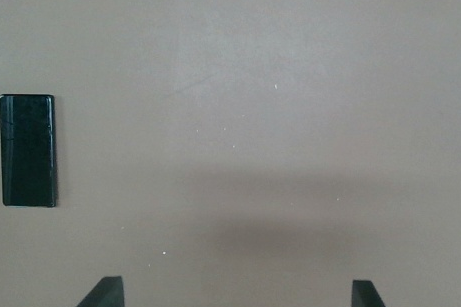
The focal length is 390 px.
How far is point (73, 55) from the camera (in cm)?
52.8
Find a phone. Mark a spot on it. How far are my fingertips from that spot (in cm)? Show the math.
Where the fingertips would meet: pixel (242, 288), depth ≈ 16.4 cm
Phone: pixel (28, 141), depth ≈ 53.6 cm
Ahead = object depth − fingertip depth = 53.6 − 16.4 = 37.2 cm
Right of the fingertips ≈ -32.3 cm
Down from the fingertips ≈ -6.8 cm
Straight-line distance = √(ahead² + right² + down²) = √(37.2² + (-32.3)² + (-6.8)²) = 49.7 cm
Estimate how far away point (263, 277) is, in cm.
55.6
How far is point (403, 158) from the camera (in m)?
0.538
